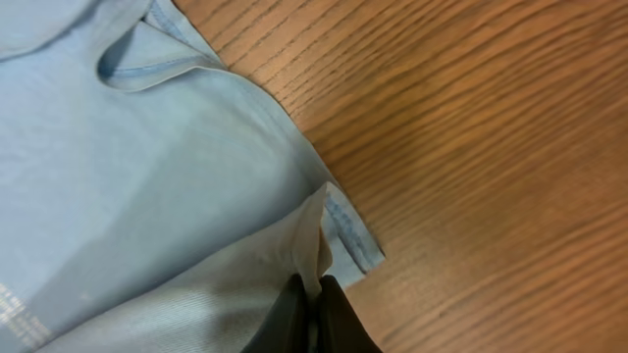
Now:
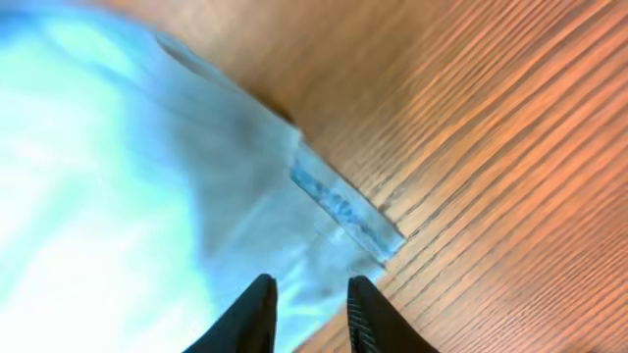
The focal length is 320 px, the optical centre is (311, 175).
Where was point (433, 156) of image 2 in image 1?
[481, 288]
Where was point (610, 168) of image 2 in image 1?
[607, 321]
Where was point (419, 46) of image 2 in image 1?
[483, 225]
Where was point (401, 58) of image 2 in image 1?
[471, 230]
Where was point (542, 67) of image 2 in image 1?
[560, 249]
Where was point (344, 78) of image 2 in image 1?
[436, 235]
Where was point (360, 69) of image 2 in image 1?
[446, 232]
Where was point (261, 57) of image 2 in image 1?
[392, 217]
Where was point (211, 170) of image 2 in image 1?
[346, 270]
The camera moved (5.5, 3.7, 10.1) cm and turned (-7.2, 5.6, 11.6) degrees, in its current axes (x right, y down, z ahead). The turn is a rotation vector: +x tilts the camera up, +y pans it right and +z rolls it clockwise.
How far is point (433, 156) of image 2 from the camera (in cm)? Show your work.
Match in image 1: (481, 288)
Lens distortion: small
With the camera's turn undone = (481, 288) rotated by (7.2, -5.6, -11.6) degrees = (452, 210)
Shift in y = 210 - 156 = 54 px
Pixels from centre = 210 - 175 = 35 px
Depth = (focal length * move down - pixels from centre * move ahead) / shift = (320 * 3.7 - 35 * 10.1) / 54 = (1184 - 353.5) / 54 = 830.5 / 54 = 15.4 cm
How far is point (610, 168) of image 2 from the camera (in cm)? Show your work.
Match in image 1: (607, 321)
Lens distortion: small
With the camera's turn undone = (607, 321) rotated by (7.2, -5.6, -11.6) degrees = (561, 214)
Shift in x = 561 - 610 = -49 px
Pixels from centre = 561 - 311 = 250 px
Depth = (focal length * move right - pixels from centre * move ahead) / shift = (320 * 5.5 - 250 * 10.1) / (-49) = (1760 - 2525) / (-49) = -765 / (-49) = 15.6 cm
